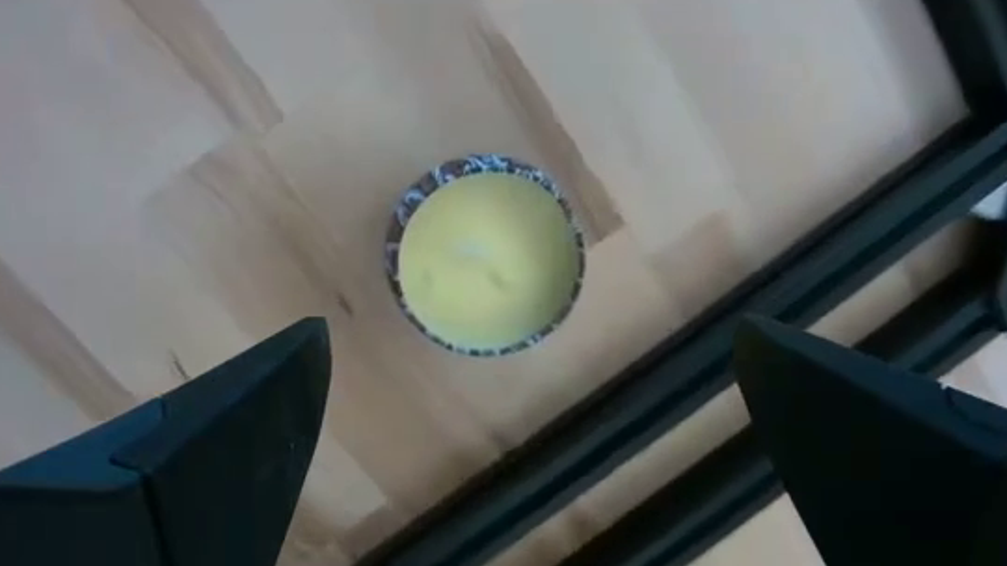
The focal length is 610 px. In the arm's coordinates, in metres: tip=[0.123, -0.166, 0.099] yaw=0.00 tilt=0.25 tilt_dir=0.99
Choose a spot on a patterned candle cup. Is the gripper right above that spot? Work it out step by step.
Patterned candle cup: pixel (483, 237)
Going straight down, the gripper lands at: (489, 271)
Offset right in the image ≈ -0.003 m
Offset up in the image ≈ 0.010 m
Image right, in the arm's axes = (cos(yaw), sin(yaw)) = (cos(0.00), sin(0.00)) = (1.000, 0.000)
Image up, in the arm's axes = (-sin(yaw), cos(yaw)) = (0.000, 1.000)
Move = offset right × image right + offset up × image up = -0.003 × (1.000, 0.000) + 0.010 × (0.000, 1.000) = (-0.003, 0.010) m
New position = tip + move = (0.123, -0.166) + (-0.003, 0.010) = (0.120, -0.156) m
Distance to move = √((-0.003)² + 0.010²) = 0.010 m
Lined up (within 0.02 m)? 0.010 < 0.02, so yes
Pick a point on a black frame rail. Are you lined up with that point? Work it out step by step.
Black frame rail: pixel (980, 306)
Going straight down, the gripper lands at: (489, 271)
Offset right in the image ≈ 0.192 m
Offset up in the image ≈ -0.021 m
Image right, in the arm's axes = (cos(yaw), sin(yaw)) = (cos(0.00), sin(0.00)) = (1.000, 0.000)
Image up, in the arm's axes = (-sin(yaw), cos(yaw)) = (0.000, 1.000)
Move = offset right × image right + offset up × image up = 0.192 × (1.000, 0.000) + (-0.021) × (0.000, 1.000) = (0.192, -0.021) m
New position = tip + move = (0.123, -0.166) + (0.192, -0.021) = (0.315, -0.187) m
Distance to move = √(0.192² + (-0.021)²) = 0.193 m
Lined up (within 0.02 m)? 0.193 ≥ 0.02, so no
